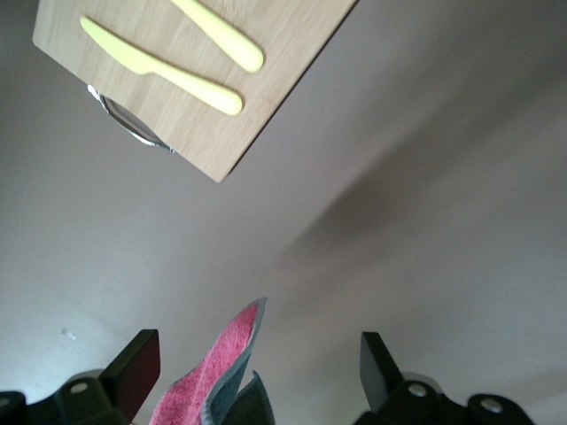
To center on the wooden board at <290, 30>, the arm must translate right.
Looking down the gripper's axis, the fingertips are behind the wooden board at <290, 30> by 15.2 centimetres.
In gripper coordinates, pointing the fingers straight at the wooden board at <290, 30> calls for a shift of 1.6 centimetres right and 20.0 centimetres up.
